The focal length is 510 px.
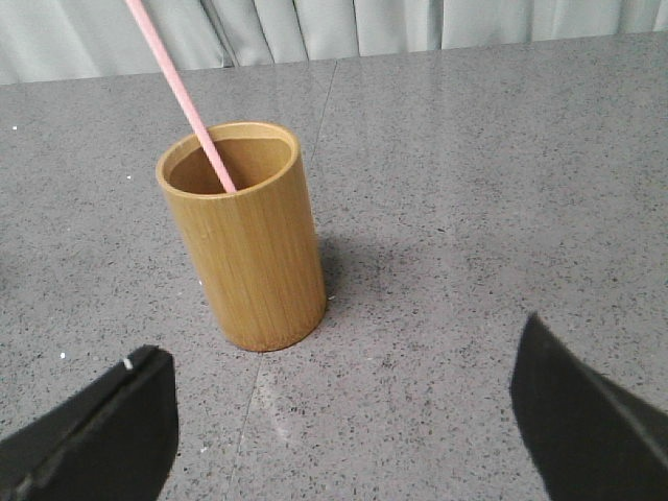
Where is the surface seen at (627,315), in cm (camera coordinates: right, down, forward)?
(19.1, 4.9, 33.3)

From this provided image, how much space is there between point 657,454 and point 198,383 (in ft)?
0.995

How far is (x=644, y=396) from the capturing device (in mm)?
291

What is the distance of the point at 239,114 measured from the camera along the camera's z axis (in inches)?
24.24

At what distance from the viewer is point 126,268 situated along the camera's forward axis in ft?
1.409

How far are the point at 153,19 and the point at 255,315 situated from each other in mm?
555

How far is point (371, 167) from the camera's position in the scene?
49.7 cm

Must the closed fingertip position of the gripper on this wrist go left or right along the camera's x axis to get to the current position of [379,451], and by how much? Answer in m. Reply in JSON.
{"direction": "right", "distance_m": 0.024}

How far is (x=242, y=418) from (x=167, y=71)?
210mm

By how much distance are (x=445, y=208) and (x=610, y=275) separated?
13.4cm

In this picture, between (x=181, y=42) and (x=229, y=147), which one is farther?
(x=181, y=42)

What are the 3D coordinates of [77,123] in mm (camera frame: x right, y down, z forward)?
(-319, -145, 653)

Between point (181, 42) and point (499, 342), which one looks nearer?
point (499, 342)

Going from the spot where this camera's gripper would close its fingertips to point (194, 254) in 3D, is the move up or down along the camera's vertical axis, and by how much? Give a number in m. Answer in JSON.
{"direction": "up", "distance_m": 0.023}

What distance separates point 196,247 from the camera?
0.965ft

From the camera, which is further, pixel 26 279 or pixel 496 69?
pixel 496 69

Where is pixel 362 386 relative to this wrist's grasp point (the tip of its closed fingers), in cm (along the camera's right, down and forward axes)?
(1.7, 6.0, 20.2)

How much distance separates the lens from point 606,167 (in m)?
0.450

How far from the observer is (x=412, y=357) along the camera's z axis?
12.98 inches

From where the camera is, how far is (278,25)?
683 mm

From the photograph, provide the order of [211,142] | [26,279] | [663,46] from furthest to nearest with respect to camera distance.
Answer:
[663,46], [26,279], [211,142]

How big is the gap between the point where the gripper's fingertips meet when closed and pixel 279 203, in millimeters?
173

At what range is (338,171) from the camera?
1.640ft

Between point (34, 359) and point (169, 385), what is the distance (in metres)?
0.315

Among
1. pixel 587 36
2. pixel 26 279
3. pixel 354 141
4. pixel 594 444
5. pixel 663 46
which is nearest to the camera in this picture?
pixel 594 444

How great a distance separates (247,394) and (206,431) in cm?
3.2

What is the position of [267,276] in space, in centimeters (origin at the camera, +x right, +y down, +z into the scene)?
(-3.7, 2.2, 30.3)
